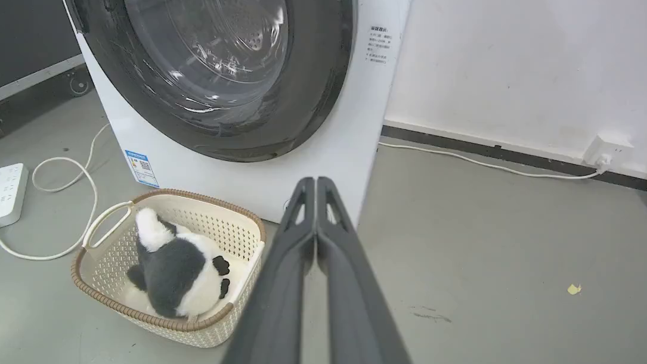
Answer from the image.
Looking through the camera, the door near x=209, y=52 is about 509 millimeters away.
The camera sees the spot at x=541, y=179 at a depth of 972 millimeters.
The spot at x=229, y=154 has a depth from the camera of 541 millimeters.
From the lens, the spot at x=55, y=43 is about 999 millimeters away.
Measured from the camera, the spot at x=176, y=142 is 627 millimeters away.
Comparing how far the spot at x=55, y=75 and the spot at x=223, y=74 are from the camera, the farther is the spot at x=55, y=75.
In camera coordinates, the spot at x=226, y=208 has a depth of 586 millimeters.
